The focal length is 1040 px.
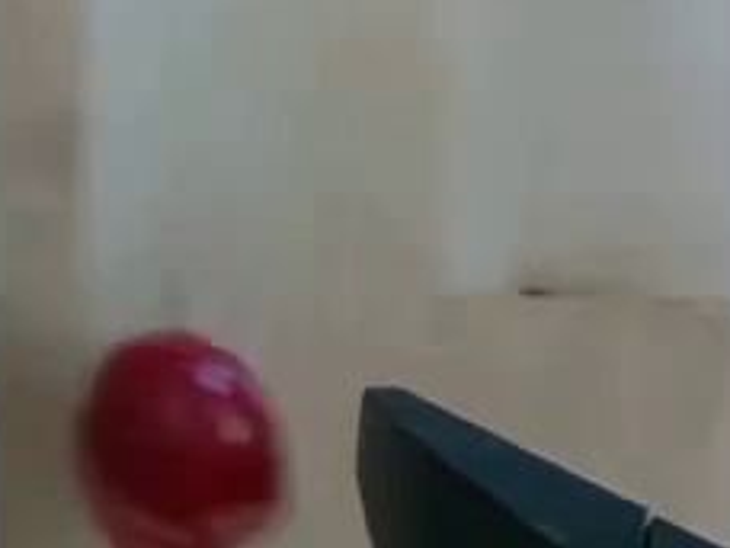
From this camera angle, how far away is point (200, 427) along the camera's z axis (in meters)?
0.11

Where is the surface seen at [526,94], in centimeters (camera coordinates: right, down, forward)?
(2.0, -2.3, 14.4)

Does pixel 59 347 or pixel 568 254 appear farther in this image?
pixel 568 254

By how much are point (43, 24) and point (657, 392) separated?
0.300ft

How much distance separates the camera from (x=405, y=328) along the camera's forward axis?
136 millimetres

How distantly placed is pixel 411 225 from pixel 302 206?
14 millimetres

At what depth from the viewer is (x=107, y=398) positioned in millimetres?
112

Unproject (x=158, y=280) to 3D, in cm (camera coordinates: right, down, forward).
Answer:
(-2.6, 0.1, 12.8)

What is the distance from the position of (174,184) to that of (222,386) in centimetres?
2.9

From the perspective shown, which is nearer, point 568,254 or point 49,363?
point 49,363

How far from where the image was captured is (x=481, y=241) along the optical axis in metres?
0.14

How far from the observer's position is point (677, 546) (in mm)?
78

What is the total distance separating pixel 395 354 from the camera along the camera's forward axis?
0.14 m

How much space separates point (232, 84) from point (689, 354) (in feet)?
0.22

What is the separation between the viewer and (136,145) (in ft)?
0.42

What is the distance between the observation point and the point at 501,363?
0.14 metres

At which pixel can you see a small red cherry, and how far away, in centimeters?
(177, 450), 10.7 centimeters
